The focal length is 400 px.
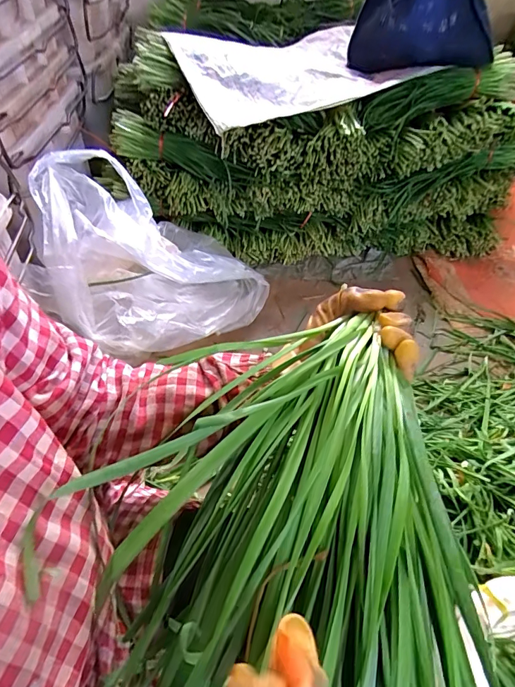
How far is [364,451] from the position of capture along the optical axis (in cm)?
25.0

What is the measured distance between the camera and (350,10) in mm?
1132

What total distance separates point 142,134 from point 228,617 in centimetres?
97.9

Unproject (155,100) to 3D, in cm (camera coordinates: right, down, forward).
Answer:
(-22.4, -53.4, 87.3)

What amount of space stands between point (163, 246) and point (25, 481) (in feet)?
2.263

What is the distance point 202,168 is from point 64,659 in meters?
0.944

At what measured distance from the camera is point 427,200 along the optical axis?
1016 mm

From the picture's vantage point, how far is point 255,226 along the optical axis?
1.033 metres

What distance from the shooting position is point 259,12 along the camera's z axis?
116.6 centimetres

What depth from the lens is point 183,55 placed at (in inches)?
33.37

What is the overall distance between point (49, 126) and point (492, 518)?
1.146 metres

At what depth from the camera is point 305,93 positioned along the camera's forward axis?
0.891 m

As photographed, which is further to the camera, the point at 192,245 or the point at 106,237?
the point at 192,245

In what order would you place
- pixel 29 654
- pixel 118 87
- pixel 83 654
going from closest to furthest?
pixel 29 654 < pixel 83 654 < pixel 118 87

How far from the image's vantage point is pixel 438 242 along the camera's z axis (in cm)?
107.8

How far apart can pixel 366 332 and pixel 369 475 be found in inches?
4.42

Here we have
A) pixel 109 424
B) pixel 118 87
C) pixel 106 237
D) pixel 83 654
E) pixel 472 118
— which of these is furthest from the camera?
pixel 118 87

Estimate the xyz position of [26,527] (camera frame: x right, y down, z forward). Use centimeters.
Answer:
(-11.9, 9.5, 20.4)

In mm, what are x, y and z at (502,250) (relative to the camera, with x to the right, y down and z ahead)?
(681, -258, 1104)

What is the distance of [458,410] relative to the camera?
80.4 centimetres

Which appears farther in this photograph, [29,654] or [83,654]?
[83,654]

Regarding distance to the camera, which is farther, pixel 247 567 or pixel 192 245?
pixel 192 245

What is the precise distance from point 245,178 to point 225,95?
0.173 metres
